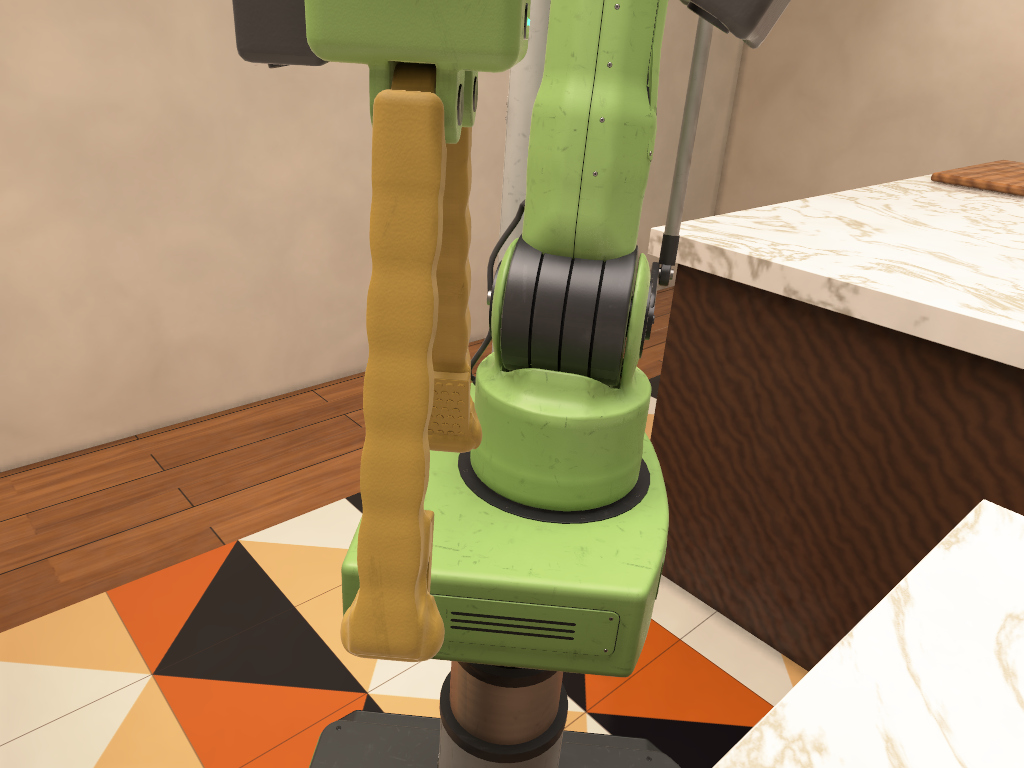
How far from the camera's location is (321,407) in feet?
8.88

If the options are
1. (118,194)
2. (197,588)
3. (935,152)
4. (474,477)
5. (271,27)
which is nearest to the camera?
(271,27)

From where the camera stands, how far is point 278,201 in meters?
2.50

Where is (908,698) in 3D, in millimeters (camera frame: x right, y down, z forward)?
(284, 225, 528)

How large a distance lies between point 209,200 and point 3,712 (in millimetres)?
1519

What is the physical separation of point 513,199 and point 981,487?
3.322 ft

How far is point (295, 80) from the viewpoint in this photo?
7.839 ft

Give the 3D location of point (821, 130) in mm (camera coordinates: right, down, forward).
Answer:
(1556, -1274, 3705)

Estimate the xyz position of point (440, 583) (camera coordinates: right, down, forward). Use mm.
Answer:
(-60, 168, 622)

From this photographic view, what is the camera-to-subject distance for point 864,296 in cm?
131.2

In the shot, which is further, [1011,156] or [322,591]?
[1011,156]

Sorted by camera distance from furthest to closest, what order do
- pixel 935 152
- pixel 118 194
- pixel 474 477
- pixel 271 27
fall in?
pixel 935 152 > pixel 118 194 > pixel 474 477 > pixel 271 27

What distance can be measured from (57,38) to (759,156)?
3.27m

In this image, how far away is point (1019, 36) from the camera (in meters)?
3.02

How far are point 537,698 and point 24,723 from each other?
3.868 feet

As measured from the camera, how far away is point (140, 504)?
83.35 inches

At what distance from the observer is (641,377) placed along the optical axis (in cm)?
74.4

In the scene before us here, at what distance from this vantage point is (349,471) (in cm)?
233.2

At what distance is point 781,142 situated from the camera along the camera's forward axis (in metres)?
3.88

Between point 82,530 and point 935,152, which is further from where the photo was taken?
point 935,152

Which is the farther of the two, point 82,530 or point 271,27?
point 82,530

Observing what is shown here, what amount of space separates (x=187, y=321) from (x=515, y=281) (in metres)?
2.09

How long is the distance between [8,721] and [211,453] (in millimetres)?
1037
